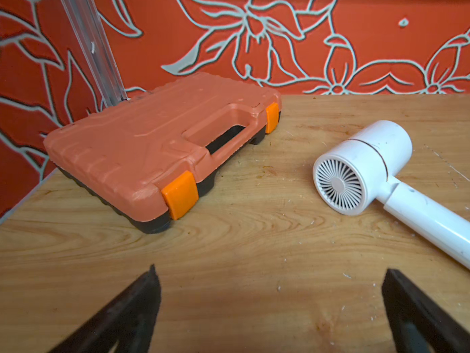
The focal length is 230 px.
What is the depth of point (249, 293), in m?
0.18
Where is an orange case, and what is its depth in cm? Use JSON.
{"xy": [145, 152], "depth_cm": 22.7}
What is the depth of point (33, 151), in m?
0.31
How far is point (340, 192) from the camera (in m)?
0.24
